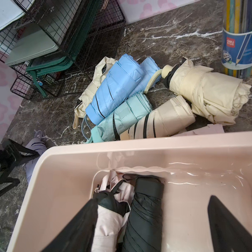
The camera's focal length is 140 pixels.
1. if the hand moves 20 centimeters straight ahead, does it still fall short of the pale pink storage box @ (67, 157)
No
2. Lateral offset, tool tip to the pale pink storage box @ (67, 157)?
Left: 11.6 centimeters
